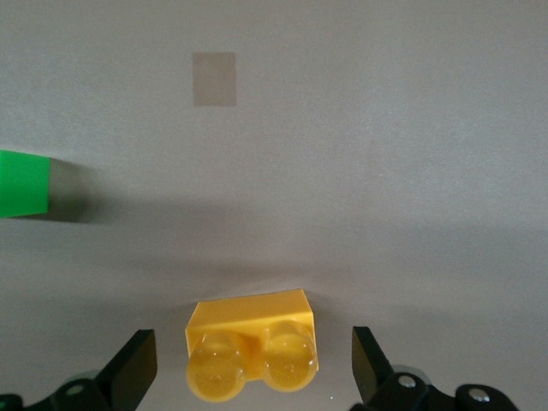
move needed by the fingertips to reach the yellow block seen at column 253, row 347, gripper frame
Use a full sentence.
Expressed in the hand's own frame, the displacement to the yellow block seen at column 253, row 347 is 0.0 inches to the left, 0.1 inches down and 0.2 inches back.

